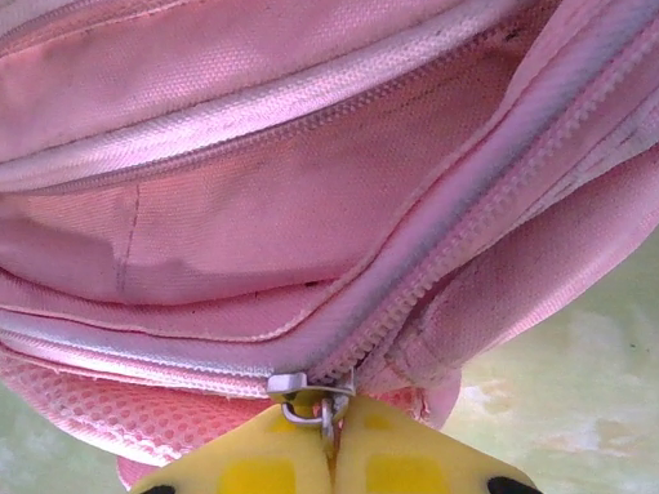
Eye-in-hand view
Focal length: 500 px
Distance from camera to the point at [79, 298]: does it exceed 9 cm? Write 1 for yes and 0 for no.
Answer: 1
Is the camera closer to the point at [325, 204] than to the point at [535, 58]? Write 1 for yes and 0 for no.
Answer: 0
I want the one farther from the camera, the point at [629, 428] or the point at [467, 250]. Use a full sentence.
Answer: Measured from the camera, the farther of the point at [629, 428] and the point at [467, 250] is the point at [629, 428].
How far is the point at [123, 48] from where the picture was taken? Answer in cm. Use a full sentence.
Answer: From the viewpoint of this photo, the point at [123, 48] is 12.6 cm away.
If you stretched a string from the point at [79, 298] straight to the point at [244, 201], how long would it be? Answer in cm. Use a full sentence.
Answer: The distance separating the point at [79, 298] and the point at [244, 201] is roughly 5.5 cm.
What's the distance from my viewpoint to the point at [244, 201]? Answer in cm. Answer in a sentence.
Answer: The distance from the camera to the point at [244, 201] comes out to 13.4 cm.
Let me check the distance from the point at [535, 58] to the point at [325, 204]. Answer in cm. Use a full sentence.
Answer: The straight-line distance between the point at [535, 58] and the point at [325, 204] is 5.9 cm.
